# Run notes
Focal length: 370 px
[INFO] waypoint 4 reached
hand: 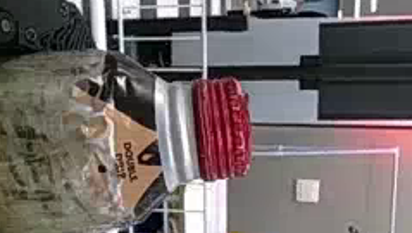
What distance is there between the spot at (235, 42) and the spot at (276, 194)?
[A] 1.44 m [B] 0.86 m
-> [B]
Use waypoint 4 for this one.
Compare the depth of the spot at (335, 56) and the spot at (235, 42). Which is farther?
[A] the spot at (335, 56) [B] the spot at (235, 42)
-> [B]
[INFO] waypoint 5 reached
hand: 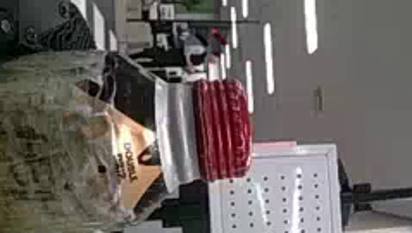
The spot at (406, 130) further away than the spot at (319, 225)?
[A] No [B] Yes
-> [B]
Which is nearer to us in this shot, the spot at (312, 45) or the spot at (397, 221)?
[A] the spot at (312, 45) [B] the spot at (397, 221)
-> [B]
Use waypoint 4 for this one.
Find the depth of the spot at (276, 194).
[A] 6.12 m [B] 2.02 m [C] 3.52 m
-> [B]
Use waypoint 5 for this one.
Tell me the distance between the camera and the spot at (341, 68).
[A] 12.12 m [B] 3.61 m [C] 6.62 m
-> [B]
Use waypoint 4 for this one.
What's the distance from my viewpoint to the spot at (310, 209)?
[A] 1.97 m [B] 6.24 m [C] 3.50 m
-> [A]
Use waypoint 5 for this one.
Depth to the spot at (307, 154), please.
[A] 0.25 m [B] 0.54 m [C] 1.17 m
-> [B]
